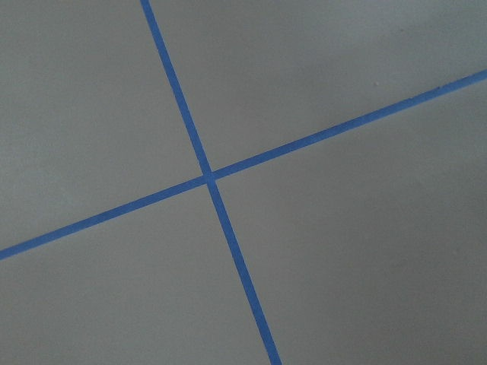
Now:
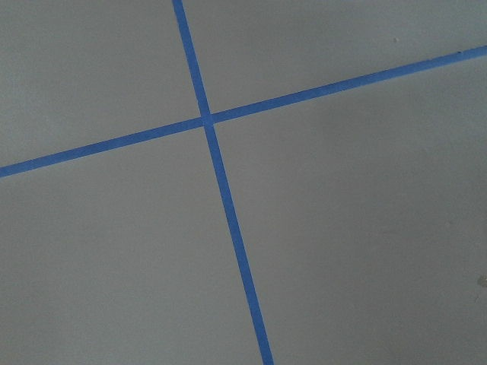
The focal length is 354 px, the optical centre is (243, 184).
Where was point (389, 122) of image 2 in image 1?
[380, 160]
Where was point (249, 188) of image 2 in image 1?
[255, 237]
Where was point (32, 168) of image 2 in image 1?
[52, 239]
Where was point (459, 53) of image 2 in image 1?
[438, 88]
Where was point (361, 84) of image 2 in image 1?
[349, 128]
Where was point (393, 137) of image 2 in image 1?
[386, 174]
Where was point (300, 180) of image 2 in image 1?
[302, 225]
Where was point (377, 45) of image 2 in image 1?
[359, 90]
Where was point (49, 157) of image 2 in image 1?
[68, 227]
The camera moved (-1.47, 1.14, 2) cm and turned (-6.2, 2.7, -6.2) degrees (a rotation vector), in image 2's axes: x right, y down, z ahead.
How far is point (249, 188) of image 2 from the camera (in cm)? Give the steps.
In image 1: (255, 237)
Lens distortion: small
With the camera's turn undone = (255, 237) rotated by (6.2, -2.7, 6.2) degrees = (235, 198)
Shift in x = 235 - 249 = -14 px
Pixels from centre = 235 - 243 = -8 px
Depth = (focal length · move right - pixels from centre · move ahead) / shift = (354 · (-1.47) - (-8) · 2) / (-14) = (-520.38 - (-16)) / (-14) = -504.38 / (-14) = 36.0 cm
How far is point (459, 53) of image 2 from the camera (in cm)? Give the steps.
In image 1: (438, 88)
Lens distortion: small
With the camera's turn undone = (438, 88) rotated by (6.2, -2.7, 6.2) degrees = (434, 70)
Shift in x = 434 - 459 = -25 px
Pixels from centre = 434 - 243 = 191 px
Depth = (focal length · move right - pixels from centre · move ahead) / shift = (354 · (-1.47) - 191 · 2) / (-25) = (-520.38 - 382) / (-25) = -902.38 / (-25) = 36.1 cm
